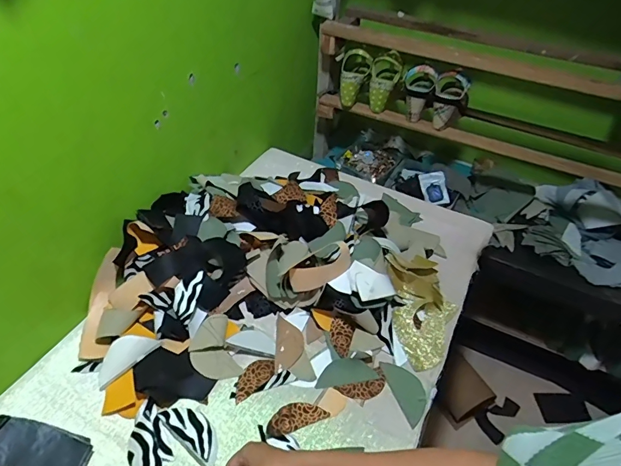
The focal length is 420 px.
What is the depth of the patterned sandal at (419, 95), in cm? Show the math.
Edge pixels: (433, 68), (408, 119)
Physical span ~ 15.0 cm
Span in pixels = sqrt((433 - 408)**2 + (119 - 68)**2) = 57 px
Distance = focal length * physical span / span in pixels = 420 * 15.0 / 57 = 110.5 cm
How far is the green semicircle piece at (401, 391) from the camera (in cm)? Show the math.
Edge pixels: (380, 362), (415, 426)
Physical span ~ 12.3 cm
Span in pixels = sqrt((415 - 380)**2 + (426 - 362)**2) = 73 px
Distance = focal length * physical span / span in pixels = 420 * 12.3 / 73 = 70.8 cm
